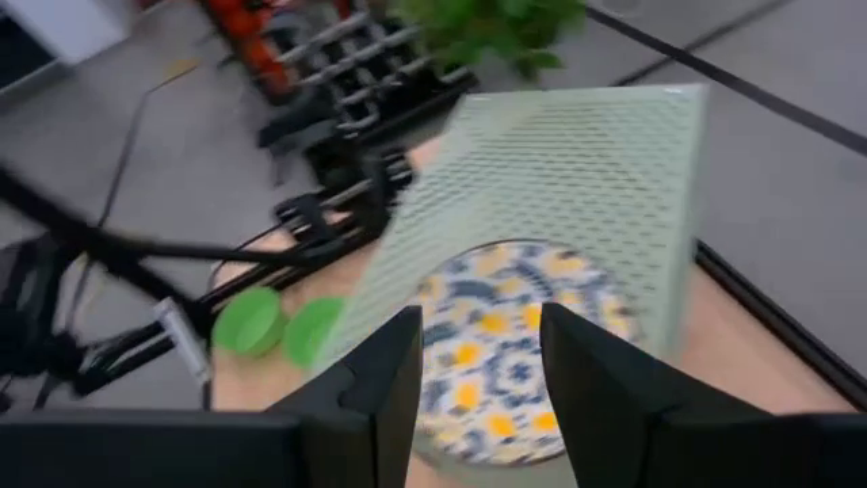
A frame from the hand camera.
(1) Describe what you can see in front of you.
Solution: A round plate with a blue, yellow and white pattern rests on a pale green, perforated, board-like object, just beyond my dark gripper fingers. Two small bright green bowl-like containers are to the left, on a light pinkish-tan surface. Behind are black bars, a black lattice, something orange-red, green leaves and a grey floor.
(2) Estimate how much forward motion is left before the fingertips draw level with the bowl seen at 508,326. Answer in a sentence.
Solution: The gripper's remaining advance to be level with the bowl seen at 508,326 is 0.136 metres.
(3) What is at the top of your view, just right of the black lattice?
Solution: It is a leafy green plant.
(4) Side of the bowl seen at 508,326 with respect to the end effector: left or right? Answer in a sentence.
Solution: Measured against the claw, the bowl seen at 508,326 lies right.
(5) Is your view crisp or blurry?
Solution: Blurry
